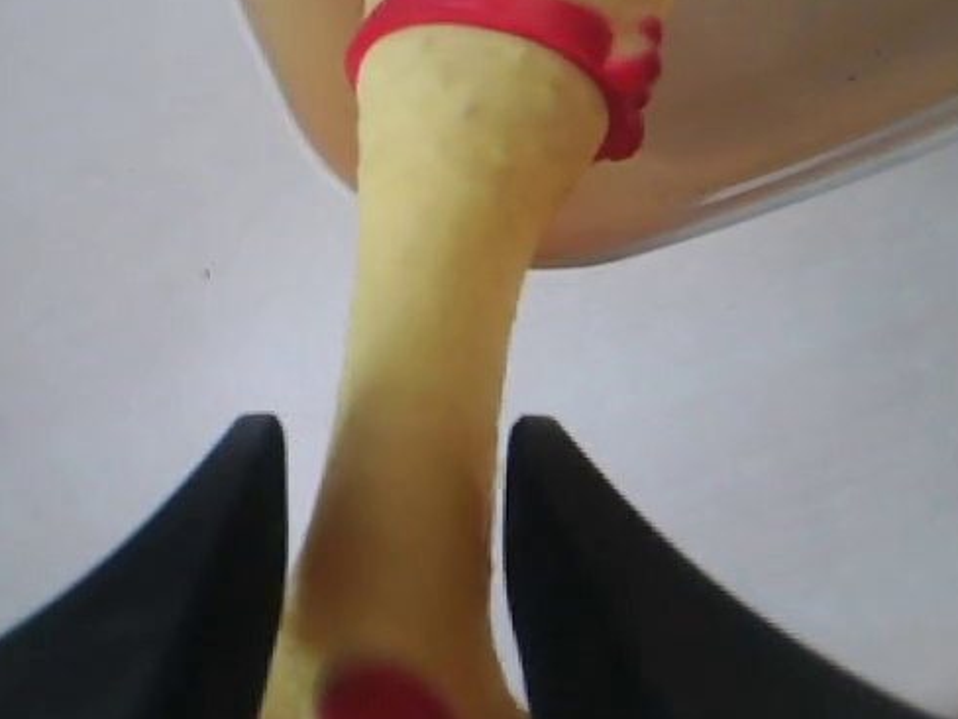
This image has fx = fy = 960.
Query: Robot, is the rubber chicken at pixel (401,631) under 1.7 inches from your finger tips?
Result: yes
